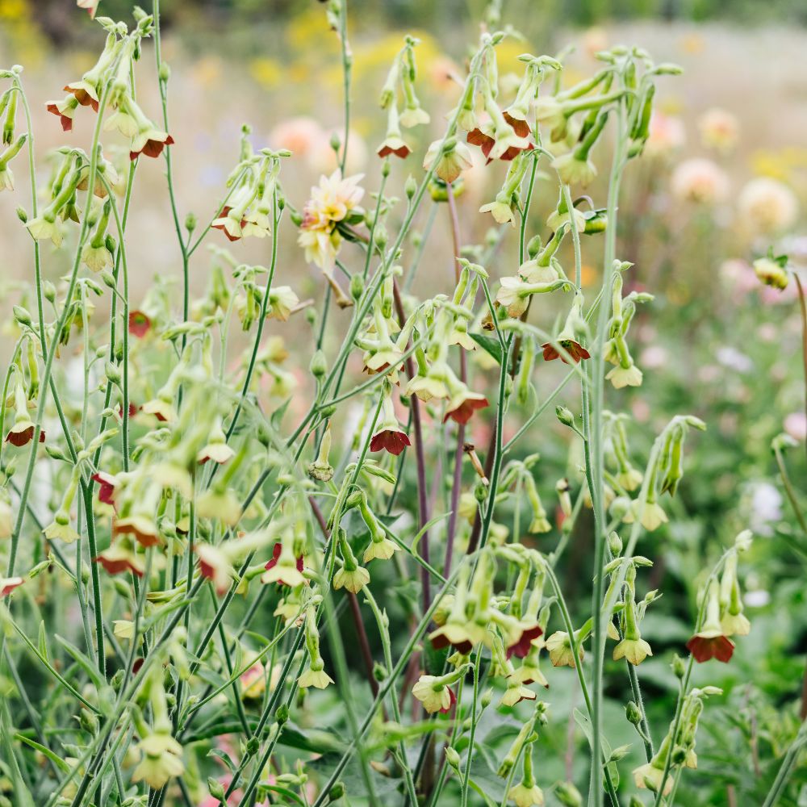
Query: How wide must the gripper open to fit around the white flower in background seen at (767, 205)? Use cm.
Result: ~8.6 cm
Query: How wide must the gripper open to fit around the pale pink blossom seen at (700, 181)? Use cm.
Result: ~7.5 cm
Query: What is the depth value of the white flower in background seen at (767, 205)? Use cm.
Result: ~188.6 cm
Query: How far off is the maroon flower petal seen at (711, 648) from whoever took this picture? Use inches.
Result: ~24.8 in
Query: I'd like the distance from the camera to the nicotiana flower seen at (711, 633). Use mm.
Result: ~626 mm
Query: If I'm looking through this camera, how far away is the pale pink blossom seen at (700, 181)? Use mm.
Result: ~1810 mm
